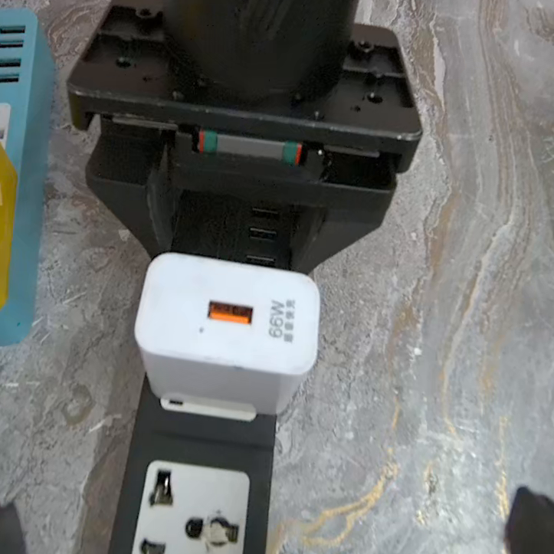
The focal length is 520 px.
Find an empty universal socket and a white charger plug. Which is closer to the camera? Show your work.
Empty universal socket: pixel (186, 530), depth ≈ 16.8 cm
White charger plug: pixel (227, 330), depth ≈ 14.2 cm
Depths: 14.2 < 16.8
Closer: white charger plug
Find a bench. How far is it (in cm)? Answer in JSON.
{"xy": [457, 252], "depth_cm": 25.3}
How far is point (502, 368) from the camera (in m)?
0.23
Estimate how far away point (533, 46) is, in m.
0.33
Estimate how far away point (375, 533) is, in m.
0.19
